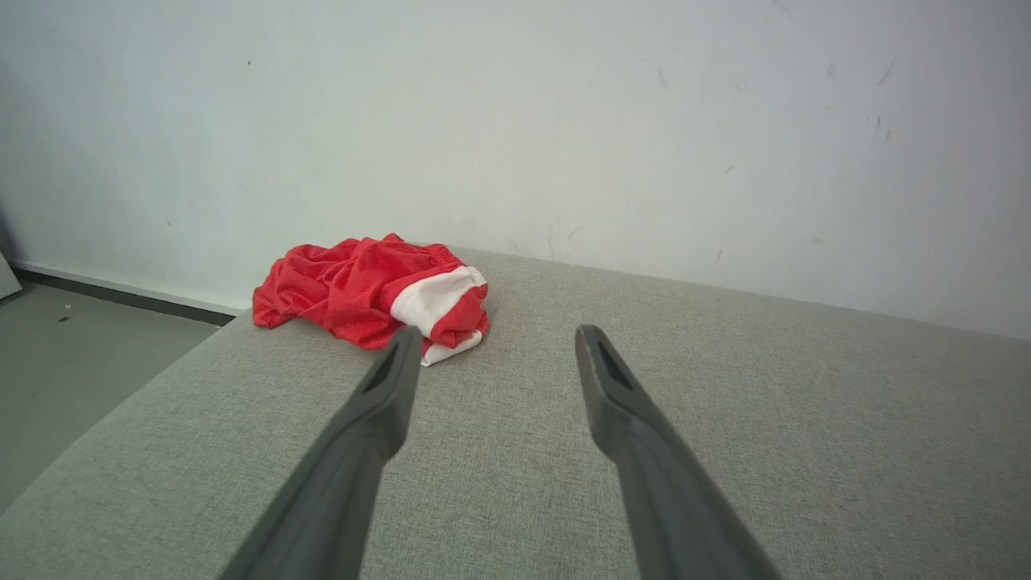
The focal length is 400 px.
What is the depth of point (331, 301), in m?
0.31
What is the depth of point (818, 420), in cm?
28.0
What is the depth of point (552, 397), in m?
0.29
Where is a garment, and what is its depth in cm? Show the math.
Pixel: (370, 284)
Edges: (361, 347), (389, 234)
Span in pixels = √((389 - 361)² + (347 - 234)²) = 116 px
Real span ≈ 9.8 cm
Distance = focal length · real span / span in pixels = 400 · 9.8 / 116 = 33.8 cm
